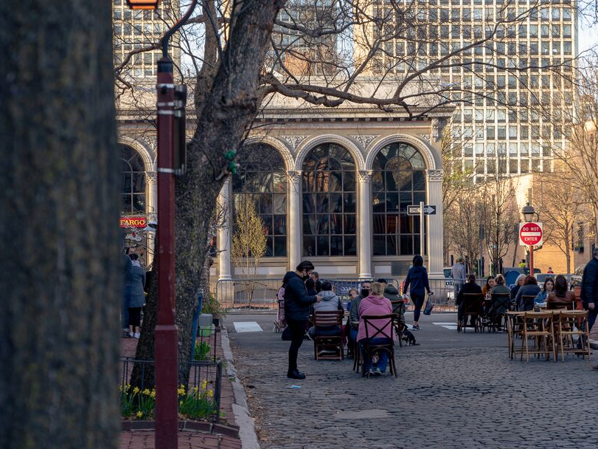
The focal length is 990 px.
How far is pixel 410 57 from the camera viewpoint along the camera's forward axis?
16.4 m

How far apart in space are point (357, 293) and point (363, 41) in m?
4.74

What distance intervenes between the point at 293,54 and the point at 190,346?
28.0 feet

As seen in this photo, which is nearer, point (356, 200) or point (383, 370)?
point (383, 370)

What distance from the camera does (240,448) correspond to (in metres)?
8.18

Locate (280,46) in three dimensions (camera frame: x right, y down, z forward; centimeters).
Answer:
(-30, -292, 1624)

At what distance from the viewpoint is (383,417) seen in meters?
10.6

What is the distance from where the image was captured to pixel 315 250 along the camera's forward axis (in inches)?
1703

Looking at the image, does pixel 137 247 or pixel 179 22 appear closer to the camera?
pixel 179 22

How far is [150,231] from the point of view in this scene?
31.3m

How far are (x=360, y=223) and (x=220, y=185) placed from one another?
1284 inches

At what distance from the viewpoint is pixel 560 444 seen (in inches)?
345

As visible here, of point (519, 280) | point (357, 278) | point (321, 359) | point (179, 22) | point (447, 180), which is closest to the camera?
point (179, 22)

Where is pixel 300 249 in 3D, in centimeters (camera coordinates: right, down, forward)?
(6, 107, 4278)

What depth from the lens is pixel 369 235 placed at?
42.7m

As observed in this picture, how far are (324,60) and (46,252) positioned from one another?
51.1 feet

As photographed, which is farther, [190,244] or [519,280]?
[519,280]

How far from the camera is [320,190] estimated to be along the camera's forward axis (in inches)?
1696

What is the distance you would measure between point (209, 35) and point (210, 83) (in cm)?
140

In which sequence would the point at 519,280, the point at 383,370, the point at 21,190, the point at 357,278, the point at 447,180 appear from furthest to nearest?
the point at 447,180, the point at 357,278, the point at 519,280, the point at 383,370, the point at 21,190

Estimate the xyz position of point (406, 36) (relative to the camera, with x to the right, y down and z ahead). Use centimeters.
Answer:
(172, -300, 1573)

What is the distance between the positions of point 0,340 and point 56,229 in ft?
0.98

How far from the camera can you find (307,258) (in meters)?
43.2
